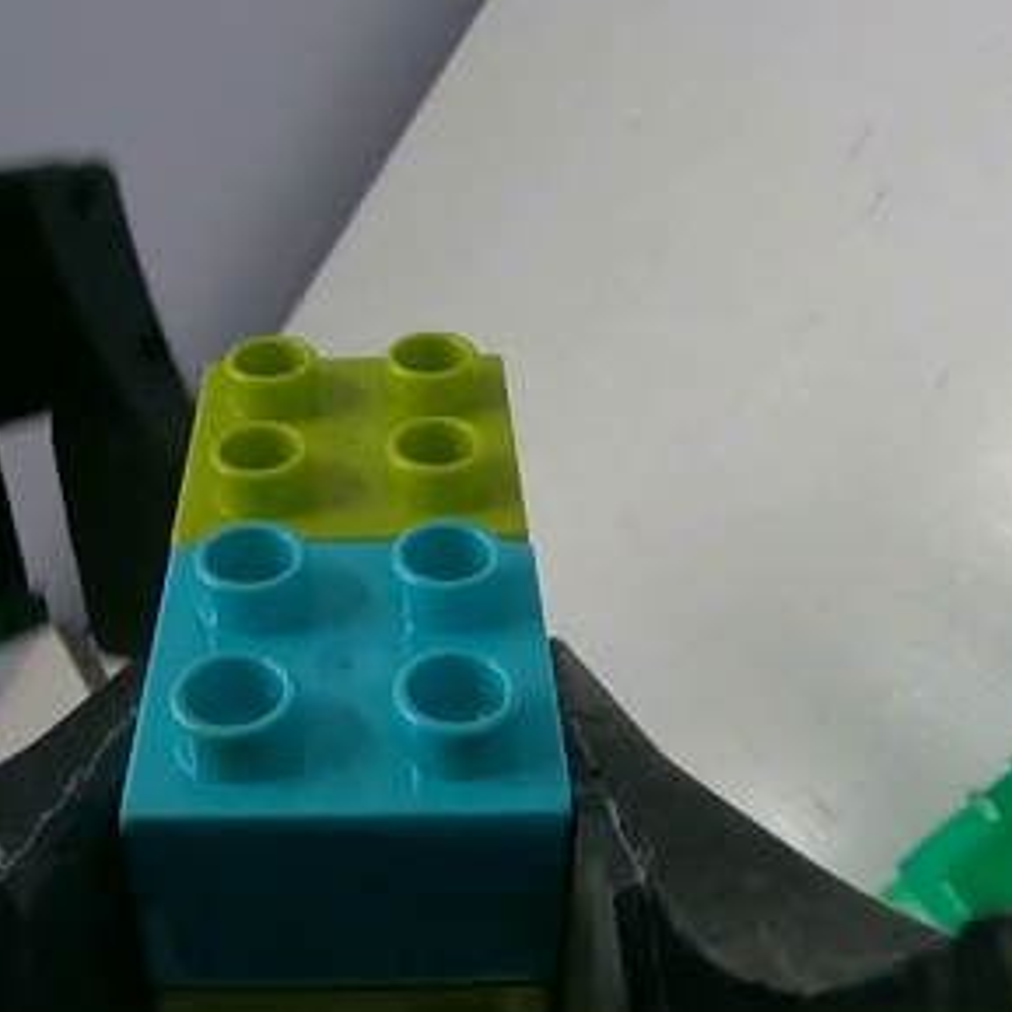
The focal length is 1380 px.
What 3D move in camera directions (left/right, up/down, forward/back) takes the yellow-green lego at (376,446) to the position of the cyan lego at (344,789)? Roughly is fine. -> 0 centimeters to the left, then 3 centimeters down, then 4 centimeters back.
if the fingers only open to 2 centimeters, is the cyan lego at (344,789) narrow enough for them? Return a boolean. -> False
